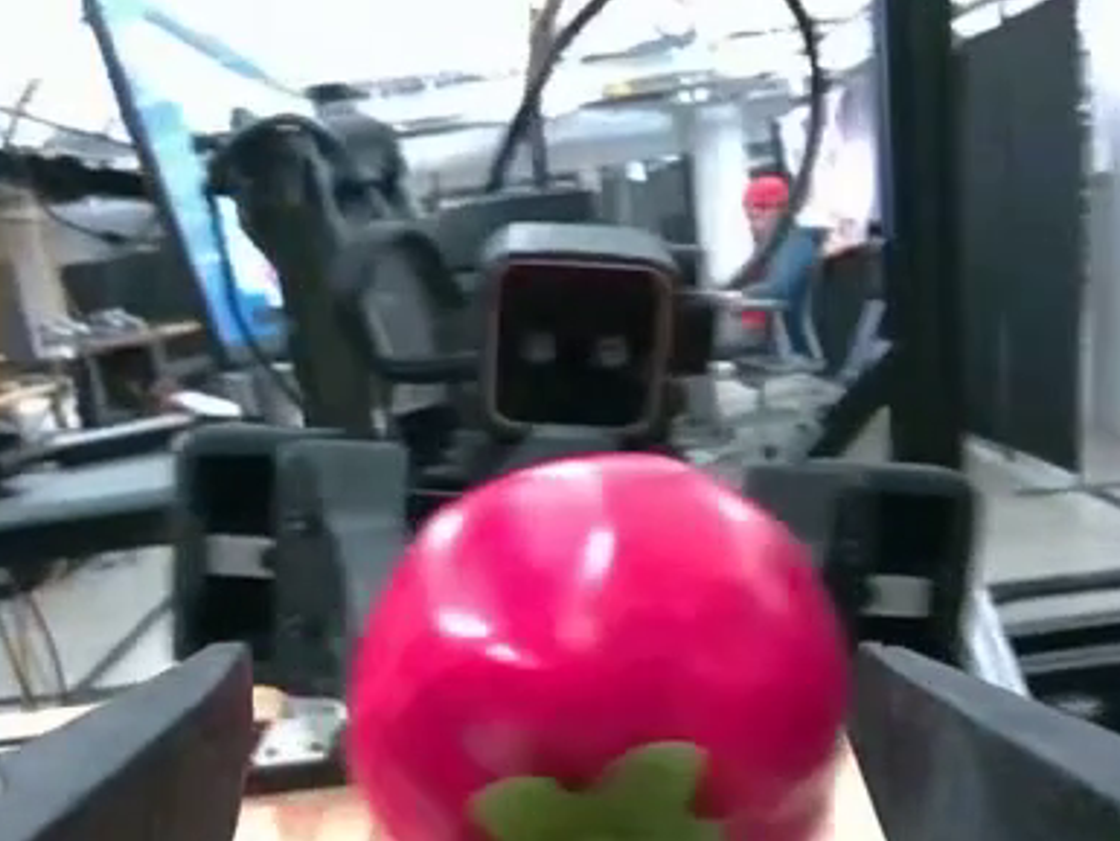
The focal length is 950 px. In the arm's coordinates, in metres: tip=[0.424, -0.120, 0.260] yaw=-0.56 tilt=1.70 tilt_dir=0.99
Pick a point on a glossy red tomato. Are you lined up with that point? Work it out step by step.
Glossy red tomato: at (600, 624)
Spot straight below the gripper: (558, 682)
Offset right in the picture: about 0.006 m
Offset up in the picture: about -0.001 m
Picture right, in the arm's axes = (cos(yaw), sin(yaw)) = (cos(-0.56), sin(-0.56)) = (0.847, -0.531)
Picture up, in the arm's axes = (-sin(yaw), cos(yaw)) = (0.531, 0.847)
Move = offset right * picture right + offset up * picture up = 0.006 * (0.847, -0.531) + (-0.001) * (0.531, 0.847) = (0.005, -0.004) m
New position = tip + move = (0.424, -0.120) + (0.005, -0.004) = (0.429, -0.124) m
Length of the move = sqrt(0.005^2 + (-0.004)^2) = 0.006 m
Lined up (within 0.02 m)? 0.006 < 0.02, so yes
